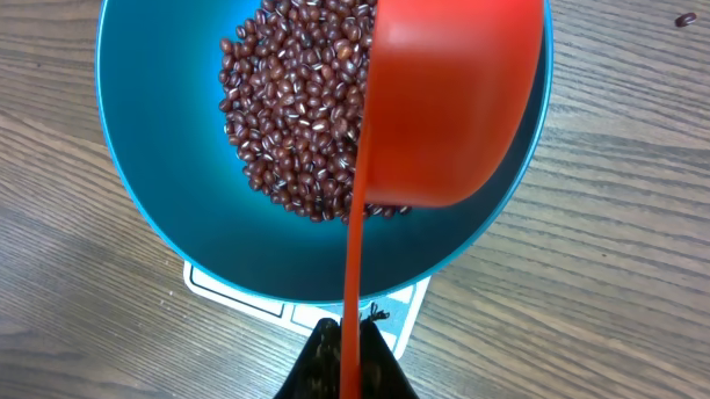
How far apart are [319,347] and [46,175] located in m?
0.307

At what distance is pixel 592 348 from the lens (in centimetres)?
22.1

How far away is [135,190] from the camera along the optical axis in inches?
5.90

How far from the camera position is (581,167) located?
0.211m

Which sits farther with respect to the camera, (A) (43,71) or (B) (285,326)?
(A) (43,71)

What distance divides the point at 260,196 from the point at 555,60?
177 millimetres

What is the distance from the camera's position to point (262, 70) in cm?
18.6

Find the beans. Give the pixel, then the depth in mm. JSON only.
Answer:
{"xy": [290, 122], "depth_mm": 179}

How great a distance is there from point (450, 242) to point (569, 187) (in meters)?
0.119

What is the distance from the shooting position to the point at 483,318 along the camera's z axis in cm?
23.1

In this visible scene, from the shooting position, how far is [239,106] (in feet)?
0.635

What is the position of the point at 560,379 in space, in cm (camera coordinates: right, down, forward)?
(12.5, 11.0, 22.6)

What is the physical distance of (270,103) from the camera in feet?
0.603

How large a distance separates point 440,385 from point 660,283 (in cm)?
14.2

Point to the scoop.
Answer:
(453,99)

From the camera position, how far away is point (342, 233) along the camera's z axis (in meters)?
0.186

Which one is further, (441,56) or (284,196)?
(284,196)

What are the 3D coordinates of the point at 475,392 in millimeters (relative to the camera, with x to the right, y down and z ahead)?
(76, 123, 237)

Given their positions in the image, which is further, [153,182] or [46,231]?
[46,231]
